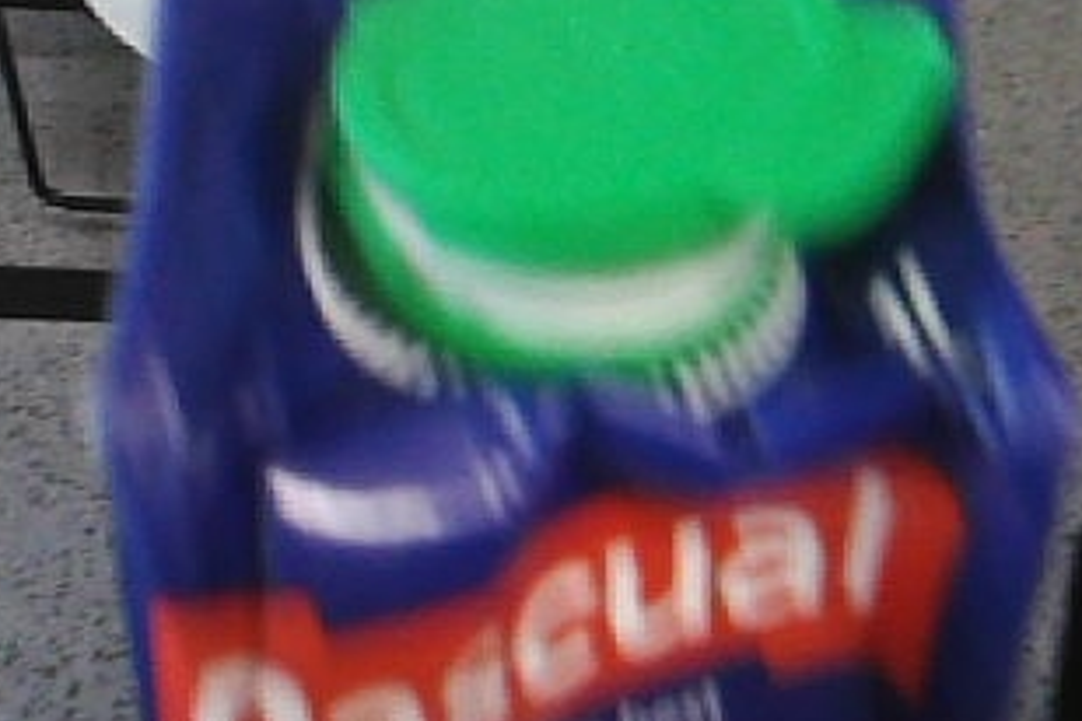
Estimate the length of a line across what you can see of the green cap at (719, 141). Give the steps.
True size ≈ 3.2 cm
Endpoints: (337, 141), (929, 141)
Size in the image = 929 - 337 = 592 px
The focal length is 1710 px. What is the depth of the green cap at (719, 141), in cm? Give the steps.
Distance = focal length × true size / size in the image = 1710 × 3.2 / 592 = 9.2 cm
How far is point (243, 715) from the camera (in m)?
0.083
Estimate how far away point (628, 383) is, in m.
0.087
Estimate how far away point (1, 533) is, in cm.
32.6
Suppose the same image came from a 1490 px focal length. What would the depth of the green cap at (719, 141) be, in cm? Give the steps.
Distance = focal length × true size / size in the image = 1490 × 3.2 / 592 = 8.1 cm
